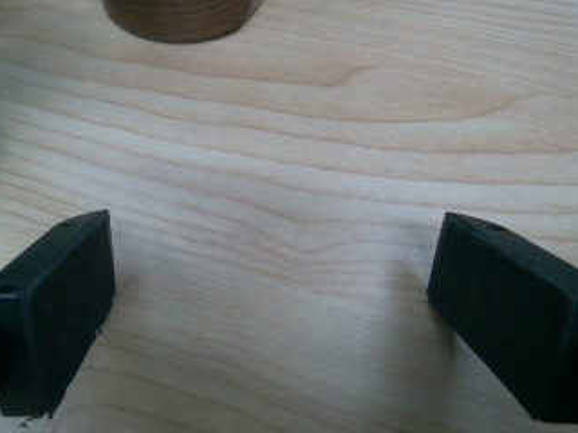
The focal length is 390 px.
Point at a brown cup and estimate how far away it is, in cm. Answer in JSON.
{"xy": [161, 20], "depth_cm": 13.7}
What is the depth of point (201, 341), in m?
0.096
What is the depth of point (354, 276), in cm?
10.3
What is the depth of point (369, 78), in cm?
13.6
